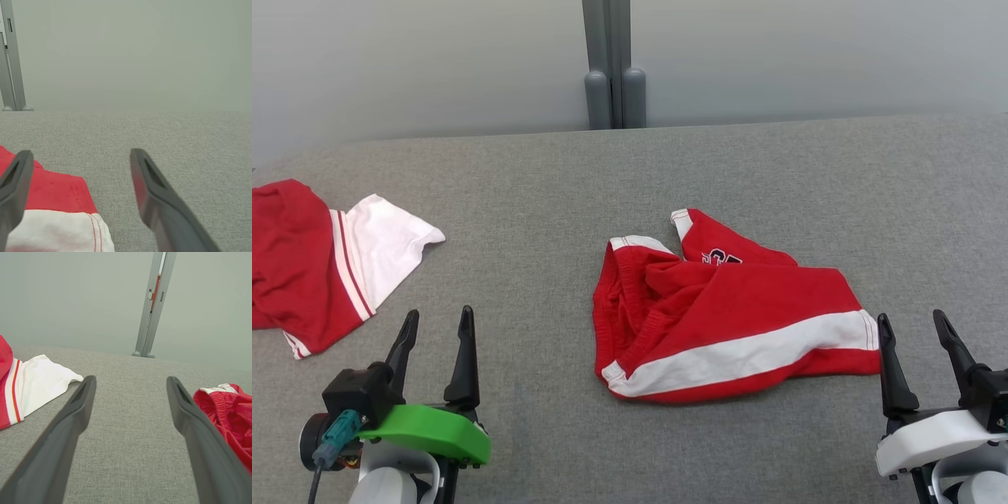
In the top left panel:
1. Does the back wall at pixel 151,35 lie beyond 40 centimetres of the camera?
Yes.
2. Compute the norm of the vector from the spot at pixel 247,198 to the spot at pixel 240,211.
Just about 2.6 centimetres.
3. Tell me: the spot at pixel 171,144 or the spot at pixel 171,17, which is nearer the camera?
The nearer one is the spot at pixel 171,144.
